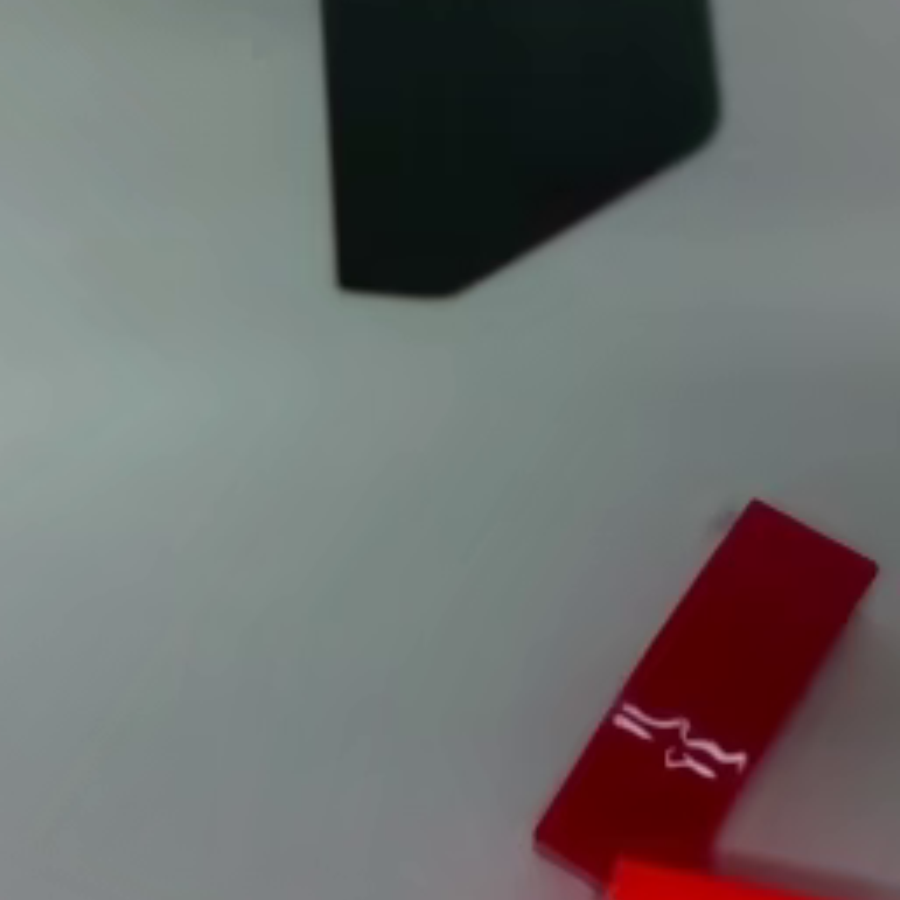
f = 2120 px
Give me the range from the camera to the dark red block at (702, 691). 222 mm
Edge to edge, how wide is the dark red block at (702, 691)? 16 mm
